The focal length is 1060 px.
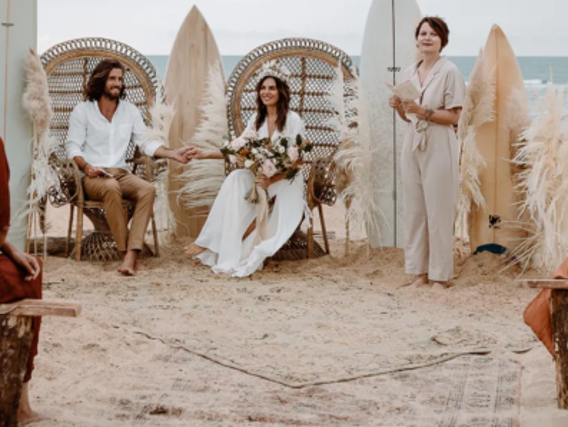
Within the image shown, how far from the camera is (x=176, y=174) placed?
27.7ft

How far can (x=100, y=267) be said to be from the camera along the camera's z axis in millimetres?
7777

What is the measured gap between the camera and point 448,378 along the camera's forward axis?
5.22 meters

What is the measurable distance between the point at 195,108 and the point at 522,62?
47676mm

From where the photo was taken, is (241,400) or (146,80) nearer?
(241,400)

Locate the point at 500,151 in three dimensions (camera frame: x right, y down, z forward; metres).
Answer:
(1.54, -0.45, 7.62)

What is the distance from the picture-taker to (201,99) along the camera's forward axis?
28.1 ft

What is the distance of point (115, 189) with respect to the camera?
304 inches

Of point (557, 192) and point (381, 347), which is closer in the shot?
point (381, 347)

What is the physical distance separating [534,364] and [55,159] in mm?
4103

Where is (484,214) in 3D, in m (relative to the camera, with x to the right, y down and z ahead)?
(1.43, 0.00, 7.68)

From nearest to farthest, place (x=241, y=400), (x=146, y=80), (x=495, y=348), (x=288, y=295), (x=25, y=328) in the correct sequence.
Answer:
(x=25, y=328) < (x=241, y=400) < (x=495, y=348) < (x=288, y=295) < (x=146, y=80)

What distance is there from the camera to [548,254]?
291 inches

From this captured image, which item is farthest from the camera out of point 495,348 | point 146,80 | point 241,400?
point 146,80

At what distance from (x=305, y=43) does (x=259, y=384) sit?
4181 mm

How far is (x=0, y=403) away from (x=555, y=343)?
2.32 m

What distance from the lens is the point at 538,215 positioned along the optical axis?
746 centimetres

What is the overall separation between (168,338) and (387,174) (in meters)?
3.00

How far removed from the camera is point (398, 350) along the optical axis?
577 cm

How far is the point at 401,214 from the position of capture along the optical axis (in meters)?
8.37

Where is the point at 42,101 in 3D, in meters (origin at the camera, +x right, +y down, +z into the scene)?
(-1.84, -0.85, 7.92)

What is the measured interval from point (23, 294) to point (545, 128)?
4397mm

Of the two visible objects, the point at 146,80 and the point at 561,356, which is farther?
the point at 146,80
